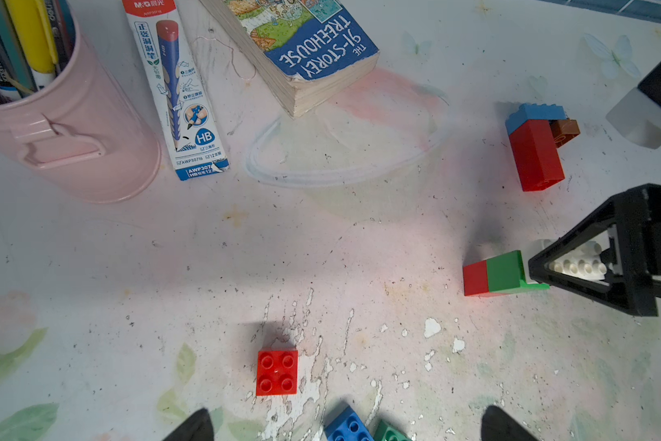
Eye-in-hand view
(1) Vertical offset of the pink pen cup at (75, 130) w.r.t. gripper axis, end-effector frame.
Solution: 0.076 metres up
(2) Give the end-effector-frame move to the pencil box at (194, 142), all three parts.
Solution: 0.147 metres left, 0.060 metres up, 0.220 metres forward
(3) Lining up with the book at (311, 51) — what's the left/right and up/down move for the gripper?
Solution: 0.038 metres left, 0.139 metres up
(4) How far are the tips of the gripper jaws from the red square at (278, 363)?
Solution: 0.141 metres
(5) How far ahead of your fingertips is the book at (311, 51), counting only the way the gripper faces?
Solution: 0.293 metres
(6) Lateral shift needed to align the end effector with the pink pen cup at (75, 130)?
Solution: 0.175 metres left
(7) how far forward must the claw go to be level with the pink pen cup at (75, 130)
Solution: 0.130 metres
